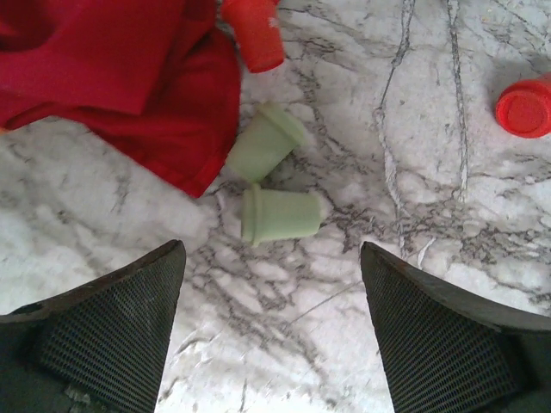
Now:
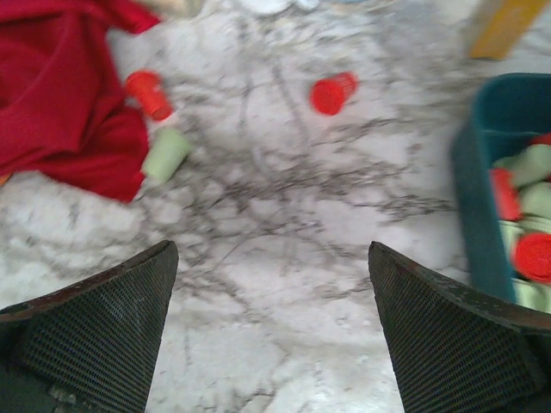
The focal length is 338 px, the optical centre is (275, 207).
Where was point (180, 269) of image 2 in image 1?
[250, 310]
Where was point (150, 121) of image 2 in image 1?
[246, 69]
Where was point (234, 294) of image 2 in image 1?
[312, 360]
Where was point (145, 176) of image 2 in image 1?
[226, 165]
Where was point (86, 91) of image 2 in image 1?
[165, 18]
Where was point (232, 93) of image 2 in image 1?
[377, 50]
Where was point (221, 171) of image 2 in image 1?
[333, 181]
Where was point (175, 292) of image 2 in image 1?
[239, 337]
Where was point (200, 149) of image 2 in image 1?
[309, 137]
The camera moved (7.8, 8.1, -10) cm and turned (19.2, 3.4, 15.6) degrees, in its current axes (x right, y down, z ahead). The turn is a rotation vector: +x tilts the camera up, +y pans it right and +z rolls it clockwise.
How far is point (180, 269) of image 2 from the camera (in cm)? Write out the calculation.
Match in image 1: (250, 310)
Lens distortion: small
Corrected for the turn = (250, 310) rotated by (-19.2, -3.4, -15.6) degrees = (275, 460)
Disparity in y = 460 − 269 = 191 px
Pixels from centre = 460 − 207 = 253 px
Depth = (focal length × move down − pixels from centre × move ahead) ÷ disparity = (338 × 8.1 − 253 × (-10)) ÷ 191 = (2737.8 − (-2530)) ÷ 191 = 5267.8 ÷ 191 = 27.6 cm
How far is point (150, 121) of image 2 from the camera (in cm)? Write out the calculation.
Match in image 1: (246, 69)
Lens distortion: small
Corrected for the turn = (246, 69) rotated by (-19.2, -3.4, -15.6) degrees = (209, 202)
Disparity in y = 202 − 121 = 81 px
Pixels from centre = 202 − 207 = -5 px
Depth = (focal length × move down − pixels from centre × move ahead) ÷ disparity = (338 × 8.1 − (-5) × (-10)) ÷ 81 = (2737.8 − 50) ÷ 81 = 2687.8 ÷ 81 = 33.2 cm
